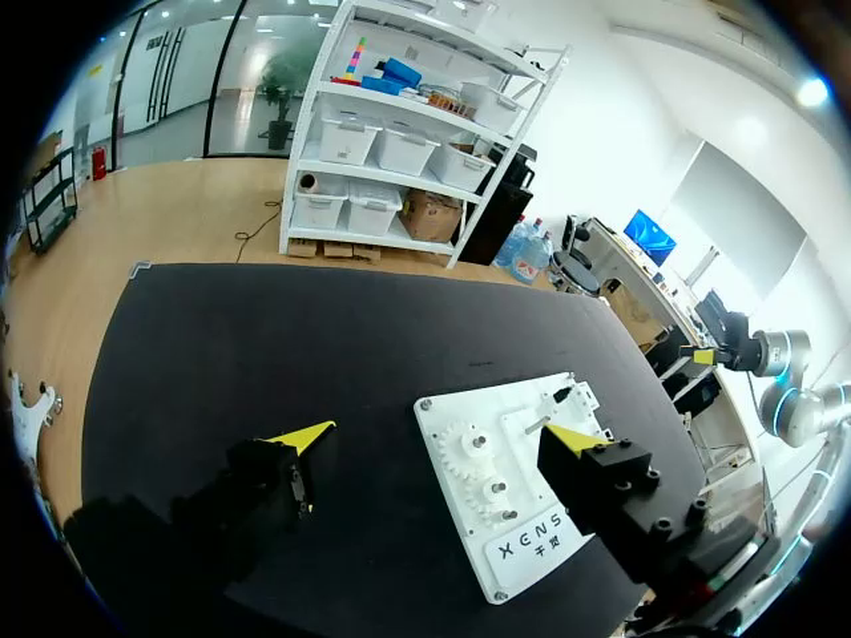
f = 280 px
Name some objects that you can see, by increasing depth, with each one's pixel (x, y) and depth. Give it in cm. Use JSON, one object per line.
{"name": "white gear board", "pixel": [512, 529], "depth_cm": 22.9}
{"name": "white plastic bin", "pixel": [347, 137], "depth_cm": 100.1}
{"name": "white metal shelf", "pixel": [309, 161], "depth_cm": 101.5}
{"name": "white plastic bin", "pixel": [495, 110], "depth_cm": 109.0}
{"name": "white metal shelf", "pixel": [476, 129], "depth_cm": 114.8}
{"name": "white plastic bin", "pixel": [400, 148], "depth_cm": 115.6}
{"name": "white plastic bin", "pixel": [321, 208], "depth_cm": 123.5}
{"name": "white plastic bin", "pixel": [452, 166], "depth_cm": 130.8}
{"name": "cardboard box", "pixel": [297, 247], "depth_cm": 132.4}
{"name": "white plastic bin", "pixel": [374, 206], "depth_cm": 133.5}
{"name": "cardboard box", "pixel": [331, 249], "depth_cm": 143.9}
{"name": "cardboard box", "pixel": [426, 215], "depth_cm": 152.9}
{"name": "cardboard box", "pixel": [370, 253], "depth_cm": 153.7}
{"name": "white metal shelf", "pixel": [398, 237], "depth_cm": 157.1}
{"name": "large water bottle", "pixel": [536, 254], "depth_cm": 189.9}
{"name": "computer monitor", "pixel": [649, 237], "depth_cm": 231.3}

